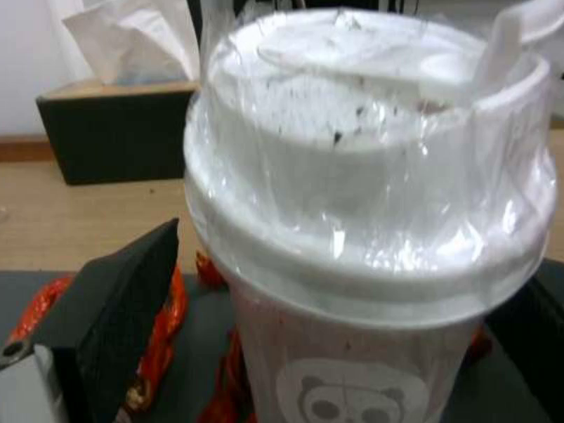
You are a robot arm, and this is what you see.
<question>From this vantage point, how far off is the point at (56,8) (cm)? Leave out the unit.</question>
<answer>42.4</answer>
<question>From this vantage point, how far off is the point at (231,409) (cm)? Leave out the unit.</question>
<answer>18.4</answer>
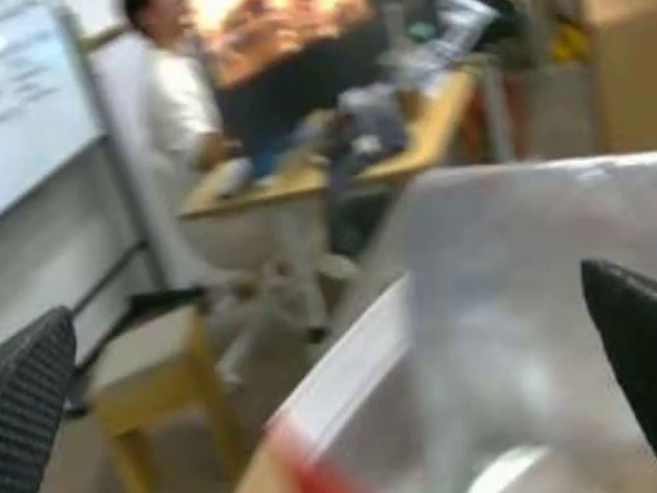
<question>From this vantage point, how far off is the point at (207,460) (cm)? Leave out the unit.</question>
<answer>212.2</answer>
<question>From this vantage point, how far off is the point at (523,345) (cm)? Leave out the unit.</question>
<answer>41.4</answer>
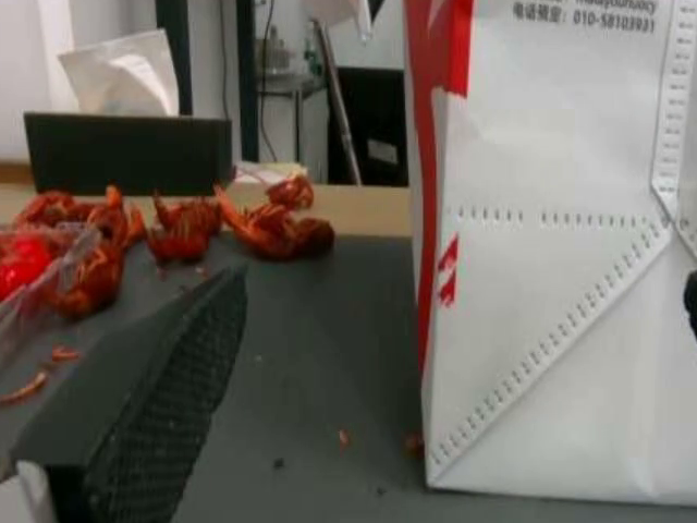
<question>From this vantage point, how far off is the point at (31,365) (cm)? Leave out the unit.</question>
<answer>34.9</answer>
<question>From this vantage point, how far off is the point at (271,50) (cm)? Leave out the unit.</question>
<answer>203.4</answer>
